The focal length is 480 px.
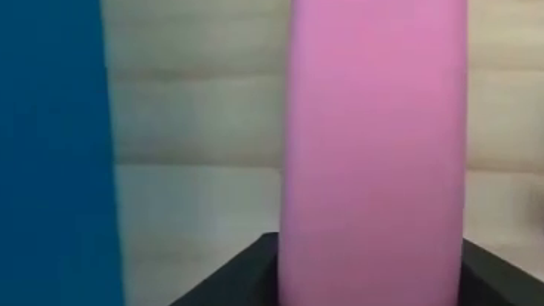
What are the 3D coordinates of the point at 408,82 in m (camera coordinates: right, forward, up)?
(0.024, 0.082, 0.012)

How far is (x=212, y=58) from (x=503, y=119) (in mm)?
88

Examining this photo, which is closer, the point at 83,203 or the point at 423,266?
the point at 423,266

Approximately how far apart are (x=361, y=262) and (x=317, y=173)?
17 millimetres

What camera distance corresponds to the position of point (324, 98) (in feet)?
0.273

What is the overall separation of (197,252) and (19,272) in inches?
2.30

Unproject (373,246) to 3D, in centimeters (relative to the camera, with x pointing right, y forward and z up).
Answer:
(1.8, 8.1, -1.6)

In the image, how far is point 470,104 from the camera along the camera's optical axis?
0.134m

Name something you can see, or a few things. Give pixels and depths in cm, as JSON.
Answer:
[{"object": "pink stapler", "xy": [370, 123], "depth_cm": 8.2}]

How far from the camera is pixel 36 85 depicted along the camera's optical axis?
0.116m

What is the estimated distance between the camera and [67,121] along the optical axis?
0.129 m

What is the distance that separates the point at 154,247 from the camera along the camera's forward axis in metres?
0.160

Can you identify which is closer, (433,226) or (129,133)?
(433,226)

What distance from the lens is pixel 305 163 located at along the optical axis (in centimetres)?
8.3

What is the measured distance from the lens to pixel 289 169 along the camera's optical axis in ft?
0.279

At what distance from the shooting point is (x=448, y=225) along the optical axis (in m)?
0.081

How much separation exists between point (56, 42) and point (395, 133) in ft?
0.293
